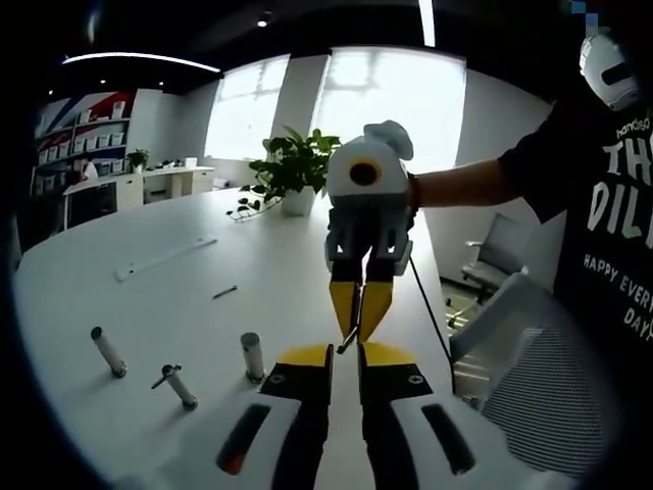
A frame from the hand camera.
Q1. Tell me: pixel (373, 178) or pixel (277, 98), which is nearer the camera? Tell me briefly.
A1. Should be pixel (373, 178).

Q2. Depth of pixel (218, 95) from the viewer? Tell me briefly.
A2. About 3.05 m.

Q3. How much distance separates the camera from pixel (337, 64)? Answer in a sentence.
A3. The depth is 2.18 m.

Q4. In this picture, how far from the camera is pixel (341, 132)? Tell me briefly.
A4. Looks like 2.47 m.

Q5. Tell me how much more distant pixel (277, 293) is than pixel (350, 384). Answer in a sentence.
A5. That's about 0.15 m.

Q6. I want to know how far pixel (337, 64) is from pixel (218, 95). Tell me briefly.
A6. Best guess: 2.65 m.

